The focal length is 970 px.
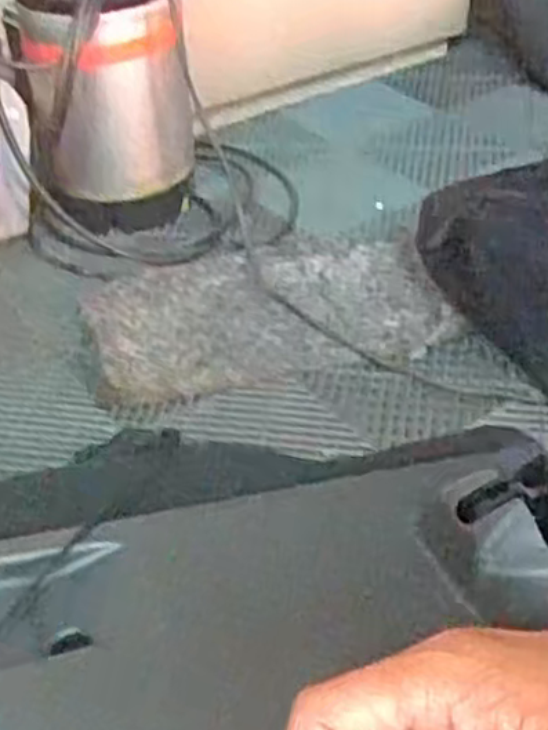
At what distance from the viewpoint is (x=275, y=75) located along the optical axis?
2.335m

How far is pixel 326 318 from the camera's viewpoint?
1.115m

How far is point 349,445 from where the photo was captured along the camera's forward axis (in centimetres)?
101.1

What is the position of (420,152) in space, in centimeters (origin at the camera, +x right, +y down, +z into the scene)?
(21.3, -31.2, 144.7)

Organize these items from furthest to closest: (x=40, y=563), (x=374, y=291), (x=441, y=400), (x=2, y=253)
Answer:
(x=2, y=253), (x=374, y=291), (x=441, y=400), (x=40, y=563)

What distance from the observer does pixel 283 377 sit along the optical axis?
1064 millimetres

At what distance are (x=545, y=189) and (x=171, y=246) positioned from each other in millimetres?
469

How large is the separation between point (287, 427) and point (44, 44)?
1.787 feet

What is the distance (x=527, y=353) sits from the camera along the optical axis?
3.523ft

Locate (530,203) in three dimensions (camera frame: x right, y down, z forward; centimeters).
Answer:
(28.8, -18.2, 111.8)

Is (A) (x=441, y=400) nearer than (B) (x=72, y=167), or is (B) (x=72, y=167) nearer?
(A) (x=441, y=400)

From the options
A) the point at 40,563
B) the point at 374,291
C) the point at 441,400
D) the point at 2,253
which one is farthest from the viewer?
the point at 2,253

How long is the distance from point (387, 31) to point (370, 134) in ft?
2.686

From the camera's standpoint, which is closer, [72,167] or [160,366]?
[160,366]

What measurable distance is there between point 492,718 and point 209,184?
119.0cm

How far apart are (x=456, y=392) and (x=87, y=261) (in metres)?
0.494

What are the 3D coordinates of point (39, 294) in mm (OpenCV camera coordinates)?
(-290, -87, 1188)

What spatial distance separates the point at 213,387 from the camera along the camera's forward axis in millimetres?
1051

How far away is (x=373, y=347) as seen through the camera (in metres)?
1.084

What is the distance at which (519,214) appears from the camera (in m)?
1.124

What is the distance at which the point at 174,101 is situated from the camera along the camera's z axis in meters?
1.264

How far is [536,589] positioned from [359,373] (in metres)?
0.590
